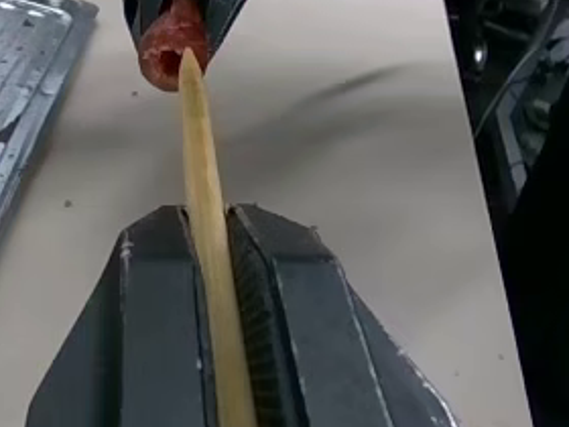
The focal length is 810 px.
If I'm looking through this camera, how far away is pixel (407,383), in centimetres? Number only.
7.0
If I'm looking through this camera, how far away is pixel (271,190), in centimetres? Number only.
26.9
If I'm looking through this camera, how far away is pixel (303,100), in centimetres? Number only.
33.7
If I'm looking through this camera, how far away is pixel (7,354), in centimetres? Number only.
18.0
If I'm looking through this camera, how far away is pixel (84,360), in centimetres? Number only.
6.9
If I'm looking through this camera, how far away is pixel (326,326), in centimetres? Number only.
7.2
